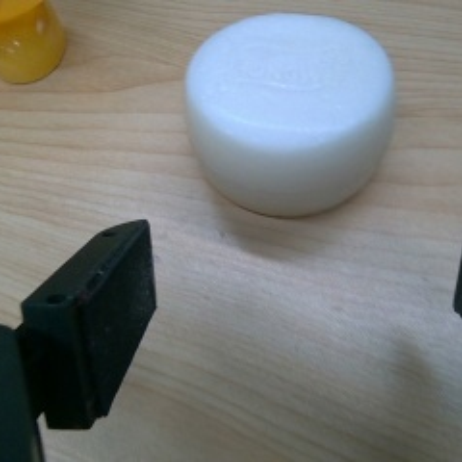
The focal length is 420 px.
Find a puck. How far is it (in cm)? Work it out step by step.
Pixel: (291, 104)
Edges: (187, 115), (393, 115)
Span in pixels = 393 - 187 = 206 px
Real span ≈ 5.9 cm
Depth = focal length · real span / span in pixels = 420 · 5.9 / 206 = 12.0 cm
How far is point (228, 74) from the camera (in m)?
0.122
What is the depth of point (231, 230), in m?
0.138
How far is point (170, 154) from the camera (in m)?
0.155
